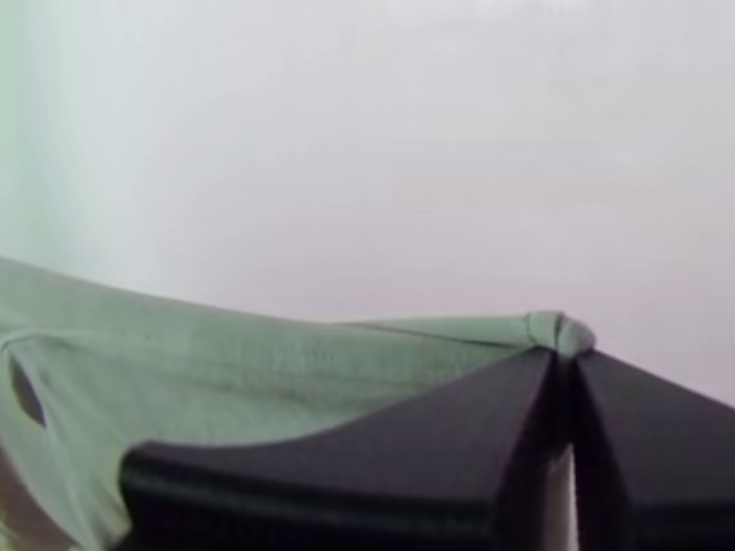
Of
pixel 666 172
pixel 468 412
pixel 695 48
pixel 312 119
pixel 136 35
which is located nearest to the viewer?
pixel 468 412

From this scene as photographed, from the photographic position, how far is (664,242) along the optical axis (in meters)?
0.425

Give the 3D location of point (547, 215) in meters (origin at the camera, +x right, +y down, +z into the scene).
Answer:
(0.135, -0.046, 0.461)

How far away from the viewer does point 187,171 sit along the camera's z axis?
0.616 meters

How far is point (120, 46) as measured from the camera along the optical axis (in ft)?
1.982

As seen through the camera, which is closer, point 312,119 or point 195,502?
point 195,502

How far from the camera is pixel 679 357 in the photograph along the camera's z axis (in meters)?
0.456

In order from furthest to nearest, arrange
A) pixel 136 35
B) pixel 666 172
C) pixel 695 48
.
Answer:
pixel 136 35, pixel 666 172, pixel 695 48

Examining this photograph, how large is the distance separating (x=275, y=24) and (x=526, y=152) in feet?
0.794

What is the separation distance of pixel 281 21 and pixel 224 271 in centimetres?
26.0

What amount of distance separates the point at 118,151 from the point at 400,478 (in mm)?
688

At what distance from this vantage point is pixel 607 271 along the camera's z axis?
456 mm

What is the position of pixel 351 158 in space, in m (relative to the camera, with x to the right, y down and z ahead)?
(-0.015, -0.096, 0.522)

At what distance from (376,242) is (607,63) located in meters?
0.246

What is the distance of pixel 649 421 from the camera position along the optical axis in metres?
0.060

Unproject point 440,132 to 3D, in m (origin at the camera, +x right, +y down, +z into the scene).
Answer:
(0.055, -0.110, 0.475)

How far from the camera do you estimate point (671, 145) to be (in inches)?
15.53

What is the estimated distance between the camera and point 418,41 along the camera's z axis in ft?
1.488

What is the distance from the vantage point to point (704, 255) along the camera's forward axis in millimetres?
414

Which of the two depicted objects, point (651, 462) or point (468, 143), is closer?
point (651, 462)

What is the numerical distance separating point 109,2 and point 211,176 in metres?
0.228

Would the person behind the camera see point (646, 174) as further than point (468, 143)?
No

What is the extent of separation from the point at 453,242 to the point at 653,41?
22.4 centimetres
